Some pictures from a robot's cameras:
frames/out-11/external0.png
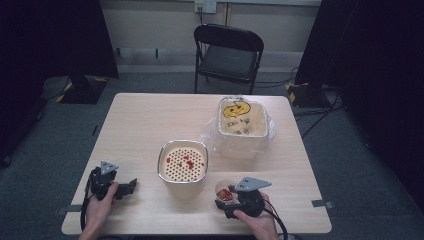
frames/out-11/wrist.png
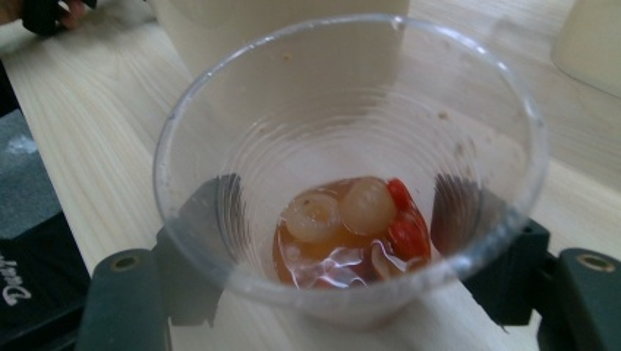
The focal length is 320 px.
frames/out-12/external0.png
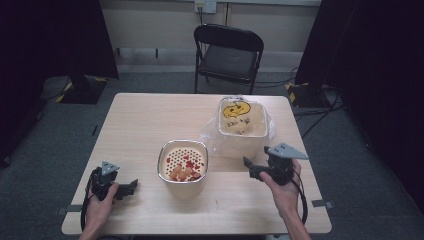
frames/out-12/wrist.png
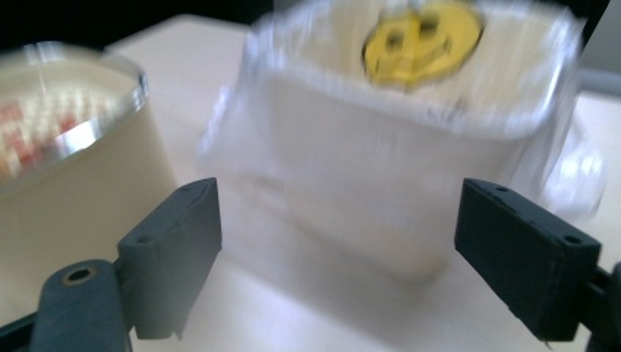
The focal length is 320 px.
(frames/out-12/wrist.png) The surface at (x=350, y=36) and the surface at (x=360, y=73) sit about thirty-six millimetres from each other.
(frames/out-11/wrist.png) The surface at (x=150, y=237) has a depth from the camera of one hundred seventy-six millimetres.
